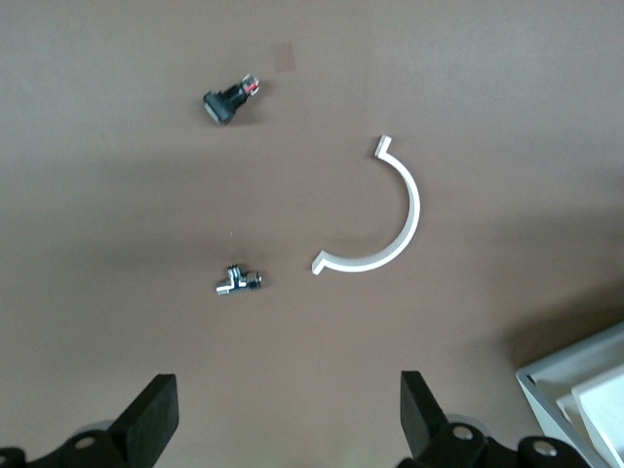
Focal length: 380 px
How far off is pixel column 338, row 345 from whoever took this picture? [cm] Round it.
56
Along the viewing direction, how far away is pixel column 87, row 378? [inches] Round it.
22
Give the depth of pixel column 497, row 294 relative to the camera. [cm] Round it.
54
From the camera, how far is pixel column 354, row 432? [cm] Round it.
61
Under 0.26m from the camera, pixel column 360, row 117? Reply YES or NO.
NO
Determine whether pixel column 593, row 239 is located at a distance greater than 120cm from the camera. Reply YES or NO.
NO
